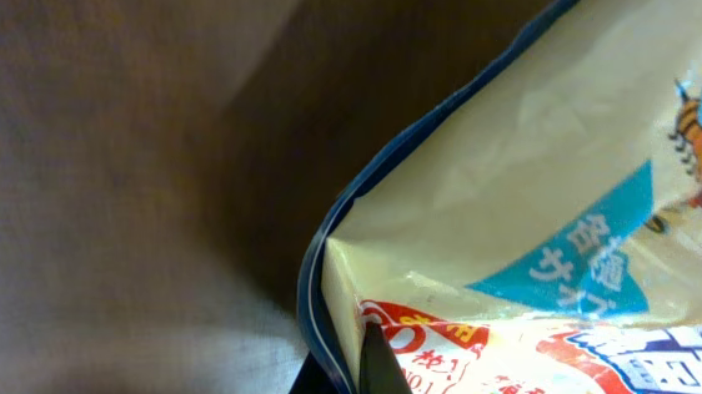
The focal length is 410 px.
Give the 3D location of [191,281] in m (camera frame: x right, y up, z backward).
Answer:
(-0.030, -0.016, -0.077)

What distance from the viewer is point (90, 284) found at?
0.224 feet

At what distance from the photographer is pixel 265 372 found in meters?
0.097

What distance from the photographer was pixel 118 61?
0.056 m

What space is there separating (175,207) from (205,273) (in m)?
0.016

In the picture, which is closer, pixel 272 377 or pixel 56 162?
pixel 56 162

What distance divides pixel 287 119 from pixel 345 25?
1.8cm

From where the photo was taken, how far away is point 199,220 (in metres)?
0.072

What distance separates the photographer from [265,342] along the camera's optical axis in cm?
9.3

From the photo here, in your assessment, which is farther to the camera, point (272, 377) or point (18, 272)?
point (272, 377)

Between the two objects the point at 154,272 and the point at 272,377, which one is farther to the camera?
the point at 272,377

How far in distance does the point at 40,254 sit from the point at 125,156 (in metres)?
0.021

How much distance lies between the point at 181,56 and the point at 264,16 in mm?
14

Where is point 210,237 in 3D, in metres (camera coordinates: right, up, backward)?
(-0.026, -0.007, -0.074)

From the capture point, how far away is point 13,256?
6.1 centimetres

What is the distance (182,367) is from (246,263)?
2.8 centimetres

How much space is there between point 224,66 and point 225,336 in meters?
0.056

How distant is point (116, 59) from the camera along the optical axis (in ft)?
0.183

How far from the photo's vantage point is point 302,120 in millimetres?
73

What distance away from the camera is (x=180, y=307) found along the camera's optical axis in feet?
0.257

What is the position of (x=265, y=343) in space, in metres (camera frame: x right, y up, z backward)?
(-0.020, -0.034, -0.093)
